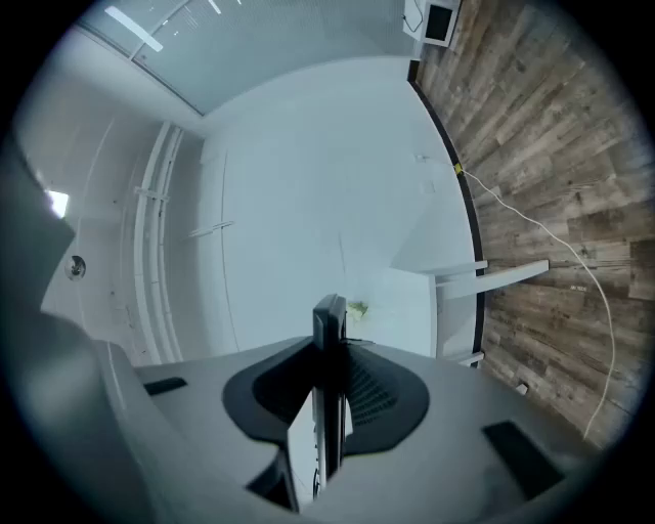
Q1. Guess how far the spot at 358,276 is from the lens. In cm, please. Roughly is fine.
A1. Its depth is about 112 centimeters.

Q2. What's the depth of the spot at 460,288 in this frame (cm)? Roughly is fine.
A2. Approximately 44 centimeters.

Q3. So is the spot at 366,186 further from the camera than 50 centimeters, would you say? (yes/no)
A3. Yes

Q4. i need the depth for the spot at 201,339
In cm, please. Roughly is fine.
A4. Close to 145 centimeters.

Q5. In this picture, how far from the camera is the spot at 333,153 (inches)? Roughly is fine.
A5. Its depth is about 46 inches.

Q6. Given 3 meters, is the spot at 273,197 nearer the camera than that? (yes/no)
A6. Yes

